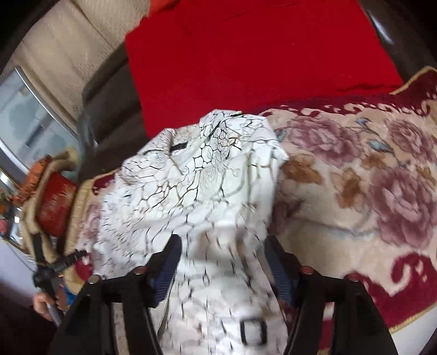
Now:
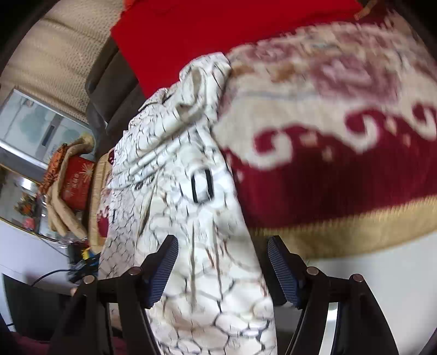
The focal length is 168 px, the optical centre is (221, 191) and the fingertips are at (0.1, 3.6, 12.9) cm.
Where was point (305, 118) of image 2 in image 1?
[362, 266]
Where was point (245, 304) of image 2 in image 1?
out of view
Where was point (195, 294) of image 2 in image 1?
out of view
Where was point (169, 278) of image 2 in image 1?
out of view
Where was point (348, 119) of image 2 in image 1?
[394, 267]
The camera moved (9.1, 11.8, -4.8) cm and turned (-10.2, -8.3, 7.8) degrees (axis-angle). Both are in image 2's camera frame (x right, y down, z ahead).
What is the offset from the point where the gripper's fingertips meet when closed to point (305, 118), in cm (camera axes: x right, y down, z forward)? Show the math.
In image 1: (362, 266)
Lens distortion: too large to triangulate
Estimated depth ≈ 15.4 cm
Right of the camera ≈ 9.1 cm
Down from the camera ≈ -7.9 cm
From the fingertips = (right, down, depth) − fingertips = (9.1, -7.9, 15.4) − (0.1, 3.6, 12.9) = (9.0, -11.5, 2.5) cm
Is that point where the fingertips would close? no
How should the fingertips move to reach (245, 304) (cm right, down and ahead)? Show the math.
In image 1: out of view, so can't triangulate
Estimated depth ≈ 14.3 cm
Right of the camera ≈ 2.4 cm
Down from the camera ≈ 11.6 cm
From the fingertips = (right, down, depth) − fingertips = (2.4, 11.6, 14.3) − (0.1, 3.6, 12.9) = (2.3, 8.0, 1.4) cm
Is that point where the fingertips would close? no
